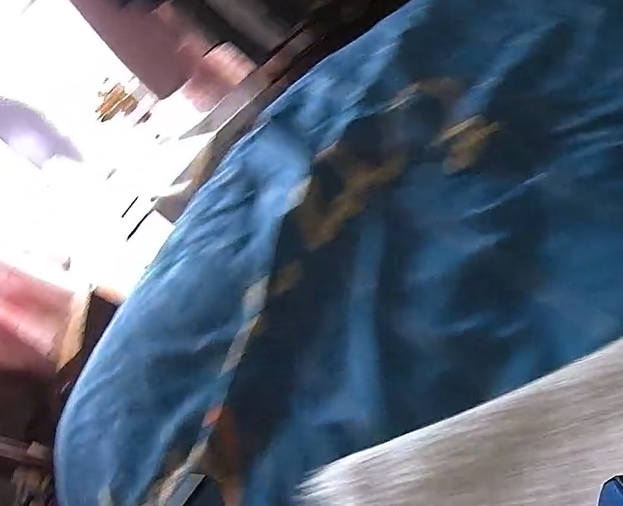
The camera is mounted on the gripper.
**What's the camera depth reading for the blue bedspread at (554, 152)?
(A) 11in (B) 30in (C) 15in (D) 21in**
A

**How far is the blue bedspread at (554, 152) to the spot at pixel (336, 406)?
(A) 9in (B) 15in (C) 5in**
A

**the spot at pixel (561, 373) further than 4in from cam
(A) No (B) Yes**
B

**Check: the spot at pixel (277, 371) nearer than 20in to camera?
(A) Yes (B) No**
A

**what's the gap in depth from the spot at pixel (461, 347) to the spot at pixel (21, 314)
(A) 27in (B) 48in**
B

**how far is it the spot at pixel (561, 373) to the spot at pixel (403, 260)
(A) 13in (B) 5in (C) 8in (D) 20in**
B

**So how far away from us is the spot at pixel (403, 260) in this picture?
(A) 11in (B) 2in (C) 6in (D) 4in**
A

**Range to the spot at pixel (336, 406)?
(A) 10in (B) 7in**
A

